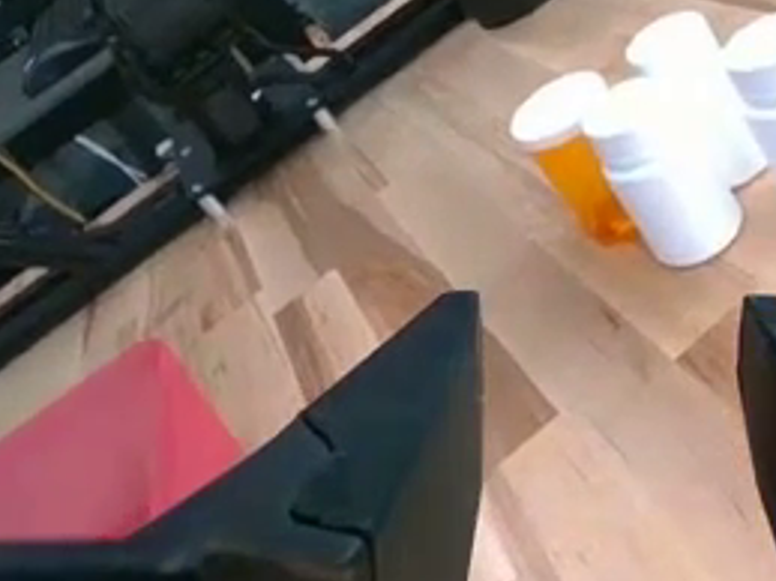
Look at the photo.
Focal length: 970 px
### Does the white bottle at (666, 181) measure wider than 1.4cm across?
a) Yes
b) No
a

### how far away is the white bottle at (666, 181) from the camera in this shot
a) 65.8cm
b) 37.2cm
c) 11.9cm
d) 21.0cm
b

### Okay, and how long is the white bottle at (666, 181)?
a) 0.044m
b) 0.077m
b

